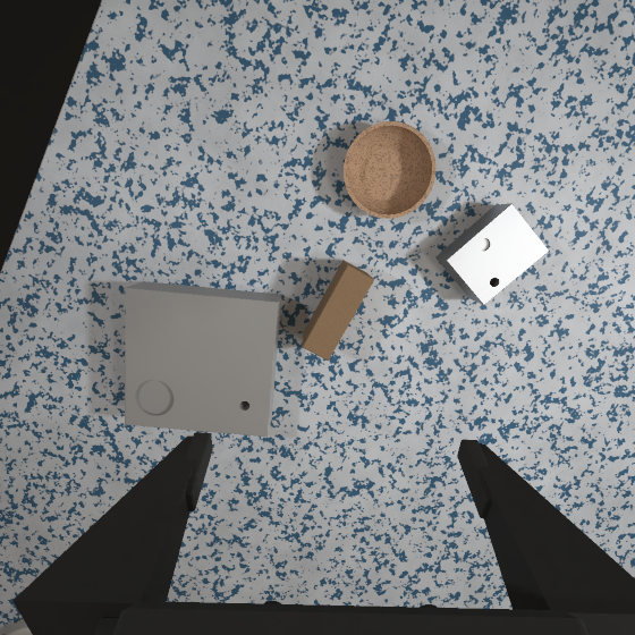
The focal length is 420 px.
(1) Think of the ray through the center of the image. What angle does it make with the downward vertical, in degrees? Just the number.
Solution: 12
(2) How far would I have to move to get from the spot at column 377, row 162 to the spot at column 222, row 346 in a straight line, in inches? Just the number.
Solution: 8.8
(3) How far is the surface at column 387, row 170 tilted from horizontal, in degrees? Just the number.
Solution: 0
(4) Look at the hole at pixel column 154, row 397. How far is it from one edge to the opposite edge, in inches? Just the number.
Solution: 1.4
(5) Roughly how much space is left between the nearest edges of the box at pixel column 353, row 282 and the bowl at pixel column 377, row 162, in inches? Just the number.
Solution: 1.9
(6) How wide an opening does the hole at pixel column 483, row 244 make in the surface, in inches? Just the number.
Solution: 0.5
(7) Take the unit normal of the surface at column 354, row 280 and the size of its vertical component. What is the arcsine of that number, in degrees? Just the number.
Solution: 90
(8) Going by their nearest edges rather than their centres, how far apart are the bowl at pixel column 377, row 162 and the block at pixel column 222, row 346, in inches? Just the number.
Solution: 4.4
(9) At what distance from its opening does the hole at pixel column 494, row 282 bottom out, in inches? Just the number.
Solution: 0.5
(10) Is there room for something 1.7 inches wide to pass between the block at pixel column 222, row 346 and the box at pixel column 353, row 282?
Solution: No
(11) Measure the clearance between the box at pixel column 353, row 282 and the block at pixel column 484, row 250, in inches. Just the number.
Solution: 2.7
